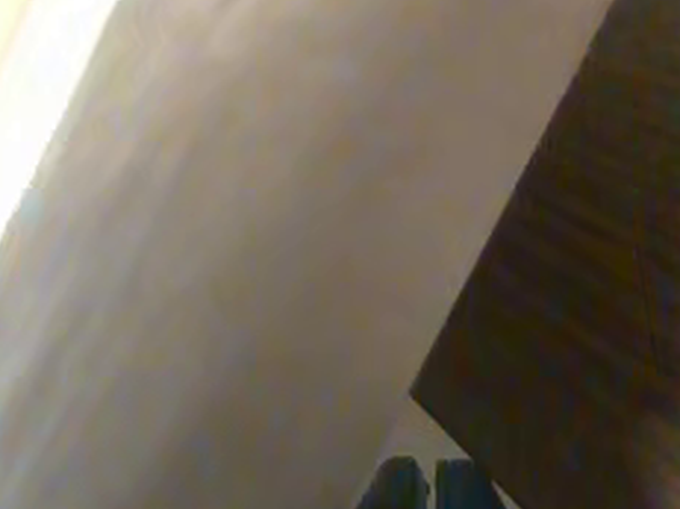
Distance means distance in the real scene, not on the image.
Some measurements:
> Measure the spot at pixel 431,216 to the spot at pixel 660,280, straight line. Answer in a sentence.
It's about 9.0 cm.
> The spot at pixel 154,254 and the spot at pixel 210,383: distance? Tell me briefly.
Looks like 1.4 cm.
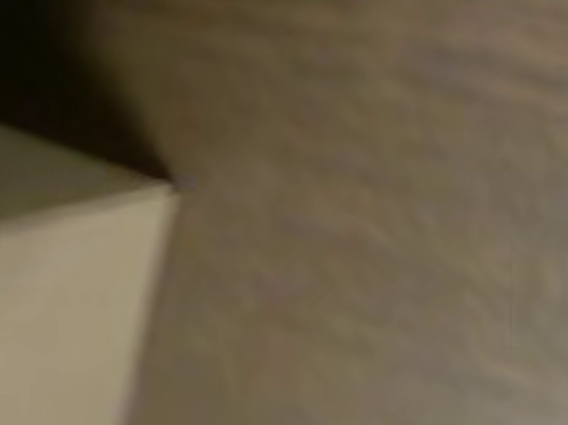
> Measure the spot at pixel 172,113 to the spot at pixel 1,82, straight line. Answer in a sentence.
It's about 4.8 cm.
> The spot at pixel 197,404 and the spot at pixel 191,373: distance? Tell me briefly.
Looks like 0.7 cm.
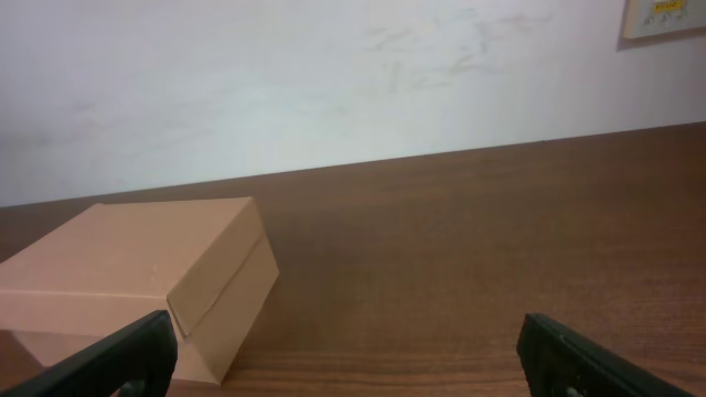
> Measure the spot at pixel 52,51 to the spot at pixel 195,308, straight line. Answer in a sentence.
It's about 59.8 cm.
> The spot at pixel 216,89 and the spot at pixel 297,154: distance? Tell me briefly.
Looks like 17.2 cm.
